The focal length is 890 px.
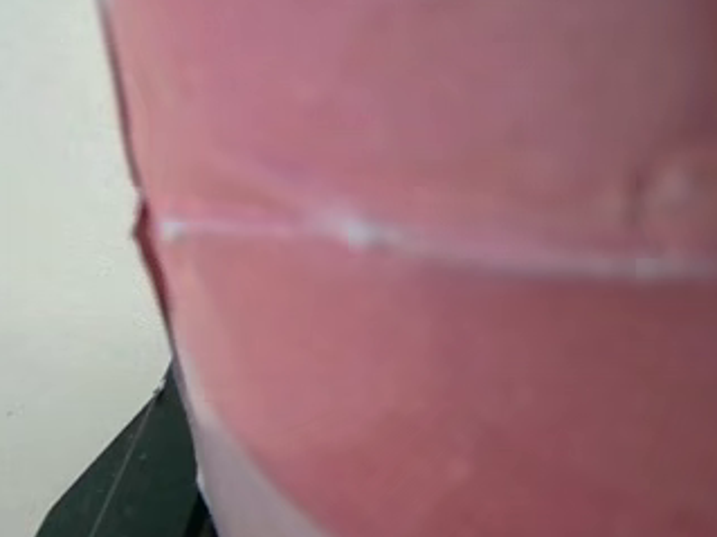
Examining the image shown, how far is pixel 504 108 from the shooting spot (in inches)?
2.01

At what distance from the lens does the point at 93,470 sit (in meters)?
0.076

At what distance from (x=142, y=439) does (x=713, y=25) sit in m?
0.055

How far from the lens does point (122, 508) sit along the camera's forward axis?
7.1cm

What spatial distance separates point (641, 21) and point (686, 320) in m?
0.017

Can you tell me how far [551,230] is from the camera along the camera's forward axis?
0.051m

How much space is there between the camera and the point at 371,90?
0.055m

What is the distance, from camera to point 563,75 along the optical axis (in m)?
0.049

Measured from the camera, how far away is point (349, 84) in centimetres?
5.5

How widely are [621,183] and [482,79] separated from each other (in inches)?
0.40

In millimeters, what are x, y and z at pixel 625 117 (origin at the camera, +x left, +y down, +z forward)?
(-15, -9, 49)

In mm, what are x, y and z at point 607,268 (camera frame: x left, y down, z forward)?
(-14, 0, 50)

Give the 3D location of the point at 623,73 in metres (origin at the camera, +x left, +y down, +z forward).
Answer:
(-0.015, -0.011, 0.048)

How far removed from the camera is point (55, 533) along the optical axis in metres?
0.071

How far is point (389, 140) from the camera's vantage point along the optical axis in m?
0.055
